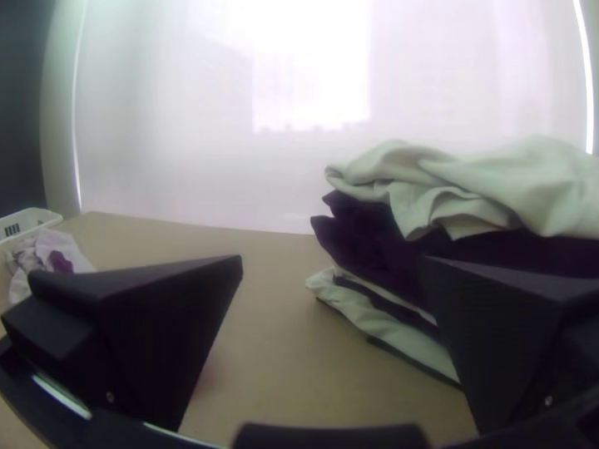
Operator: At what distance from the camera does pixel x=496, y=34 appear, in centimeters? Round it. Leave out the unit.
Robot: 44
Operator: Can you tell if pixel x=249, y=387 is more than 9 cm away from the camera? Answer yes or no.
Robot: Yes
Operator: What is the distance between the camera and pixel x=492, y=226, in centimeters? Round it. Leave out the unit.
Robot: 17
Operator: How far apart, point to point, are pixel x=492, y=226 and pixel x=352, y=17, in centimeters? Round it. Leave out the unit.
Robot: 60
